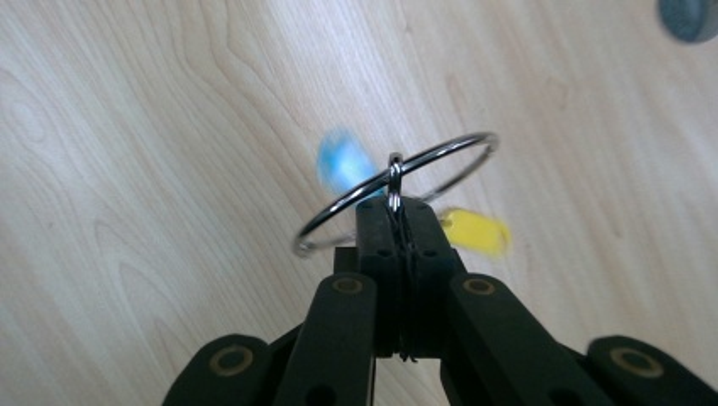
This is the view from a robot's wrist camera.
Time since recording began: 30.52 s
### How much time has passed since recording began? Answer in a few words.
30.52 s

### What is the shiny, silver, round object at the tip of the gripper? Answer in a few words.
A metal key ring

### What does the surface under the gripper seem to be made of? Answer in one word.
Wood

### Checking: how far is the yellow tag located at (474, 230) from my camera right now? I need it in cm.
Somewhere near 22.9 centimetres.

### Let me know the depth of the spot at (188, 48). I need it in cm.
Close to 20.5 centimetres.

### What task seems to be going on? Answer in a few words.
Picking up a ring with tags

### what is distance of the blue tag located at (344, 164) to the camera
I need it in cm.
21.8 centimetres, roughly.

